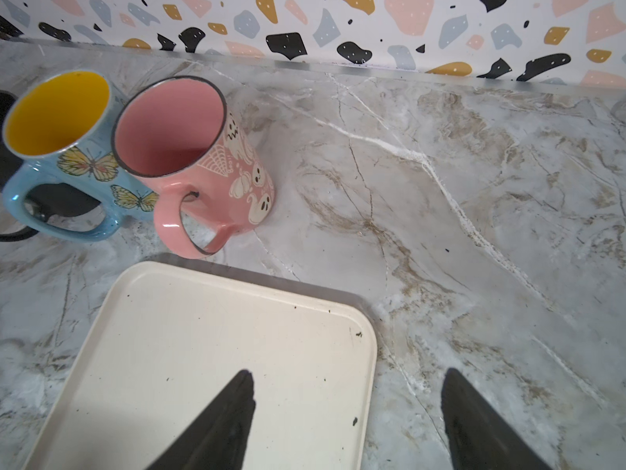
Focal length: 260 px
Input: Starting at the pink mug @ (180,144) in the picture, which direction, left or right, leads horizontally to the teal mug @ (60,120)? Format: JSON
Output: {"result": "left"}
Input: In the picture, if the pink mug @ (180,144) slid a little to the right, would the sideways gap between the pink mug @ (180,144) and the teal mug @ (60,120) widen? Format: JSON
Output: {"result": "yes"}
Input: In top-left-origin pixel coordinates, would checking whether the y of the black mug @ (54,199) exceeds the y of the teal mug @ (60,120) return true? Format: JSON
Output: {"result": "yes"}
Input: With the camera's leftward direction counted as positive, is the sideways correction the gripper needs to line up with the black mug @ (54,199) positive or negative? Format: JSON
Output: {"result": "positive"}
